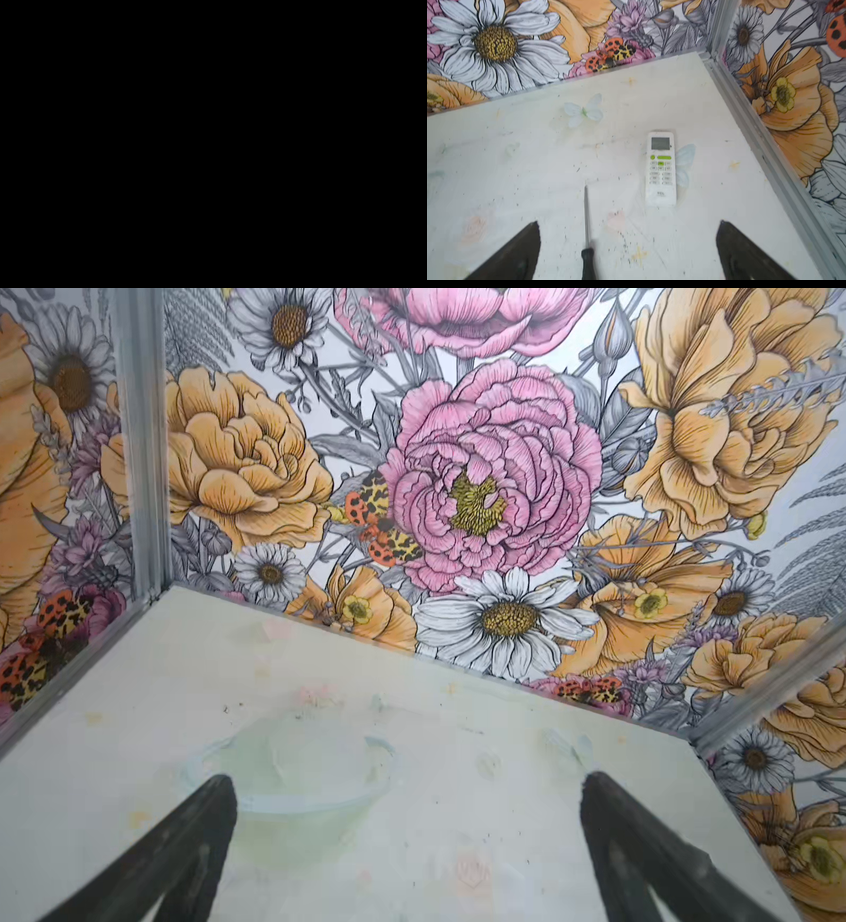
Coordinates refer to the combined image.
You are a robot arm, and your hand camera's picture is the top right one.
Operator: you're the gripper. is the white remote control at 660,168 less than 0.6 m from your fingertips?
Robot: Yes.
